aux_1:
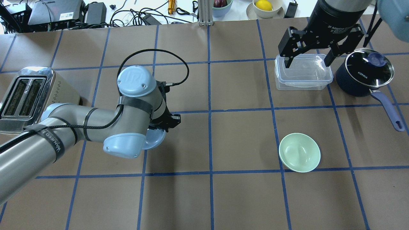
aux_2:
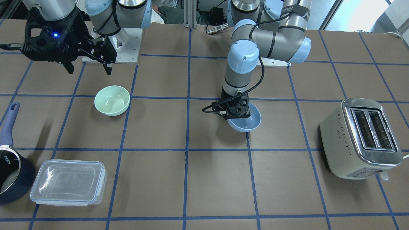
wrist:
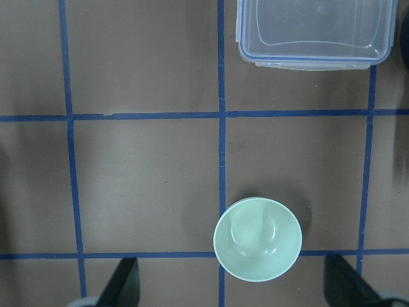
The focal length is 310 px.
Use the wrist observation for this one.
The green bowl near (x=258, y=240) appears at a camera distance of 52 cm.
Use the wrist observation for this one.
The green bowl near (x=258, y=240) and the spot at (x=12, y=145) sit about 44 cm from each other.
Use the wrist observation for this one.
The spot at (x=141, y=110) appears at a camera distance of 49 cm.
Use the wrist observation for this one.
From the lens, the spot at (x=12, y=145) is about 50 cm away.
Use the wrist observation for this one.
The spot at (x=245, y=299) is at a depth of 54 cm.
